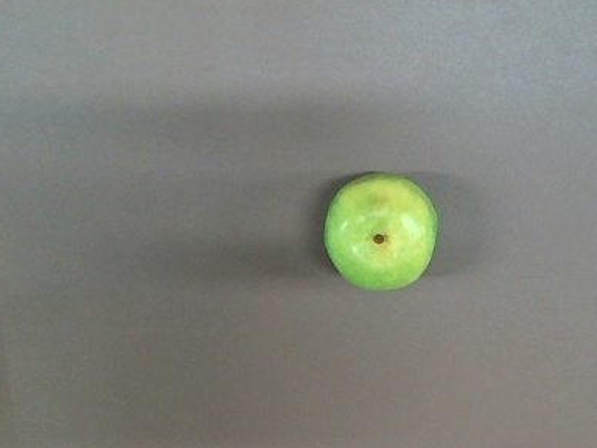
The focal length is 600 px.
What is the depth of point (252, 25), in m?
0.418
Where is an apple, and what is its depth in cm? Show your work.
Position in the image: (380, 229)
Edge pixels: (381, 173), (381, 290)
Span in pixels = 290 − 173 = 117 px
Actual span ≈ 7.9 cm
Depth = focal length × actual span ÷ span in pixels = 600 × 7.9 ÷ 117 = 40.5 cm
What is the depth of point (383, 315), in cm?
48.6
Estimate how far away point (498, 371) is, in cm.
50.0
